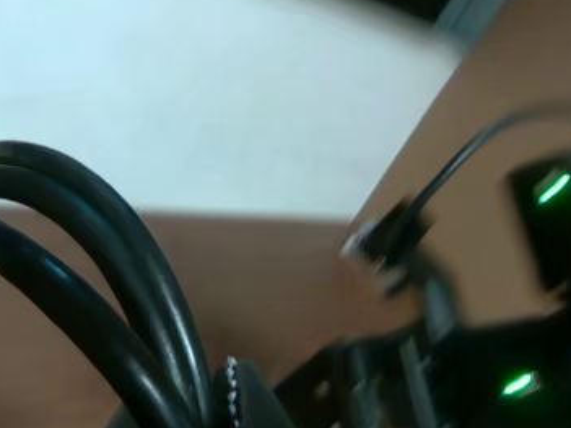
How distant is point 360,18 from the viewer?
31.25 inches

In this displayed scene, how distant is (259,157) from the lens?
85.6 centimetres

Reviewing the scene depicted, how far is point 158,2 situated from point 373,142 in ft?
1.694

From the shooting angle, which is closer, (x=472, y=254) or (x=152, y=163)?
(x=152, y=163)

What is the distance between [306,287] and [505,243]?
13.30 inches

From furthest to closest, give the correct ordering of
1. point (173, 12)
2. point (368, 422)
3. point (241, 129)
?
point (241, 129) → point (173, 12) → point (368, 422)

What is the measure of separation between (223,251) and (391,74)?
407mm

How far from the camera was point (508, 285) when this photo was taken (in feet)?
2.982

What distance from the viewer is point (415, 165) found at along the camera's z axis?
1036 millimetres

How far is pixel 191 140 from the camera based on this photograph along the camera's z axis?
75.5 centimetres

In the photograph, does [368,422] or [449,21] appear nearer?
[368,422]

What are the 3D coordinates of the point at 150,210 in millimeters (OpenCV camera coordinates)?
(-208, -5, 791)

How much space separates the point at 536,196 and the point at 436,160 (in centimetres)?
75.8

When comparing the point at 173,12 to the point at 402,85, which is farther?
the point at 402,85

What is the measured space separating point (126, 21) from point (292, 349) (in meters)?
0.454

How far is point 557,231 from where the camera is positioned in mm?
260

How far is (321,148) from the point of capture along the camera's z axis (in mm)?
927

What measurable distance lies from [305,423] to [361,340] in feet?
0.176

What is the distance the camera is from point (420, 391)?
263 millimetres

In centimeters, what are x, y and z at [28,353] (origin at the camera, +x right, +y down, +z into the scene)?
(-25.2, 13.8, 48.9)

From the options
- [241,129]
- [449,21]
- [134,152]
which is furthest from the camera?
[449,21]

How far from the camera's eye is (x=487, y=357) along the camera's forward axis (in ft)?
0.891

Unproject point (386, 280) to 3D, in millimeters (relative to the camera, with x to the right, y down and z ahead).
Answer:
(54, 37, 303)
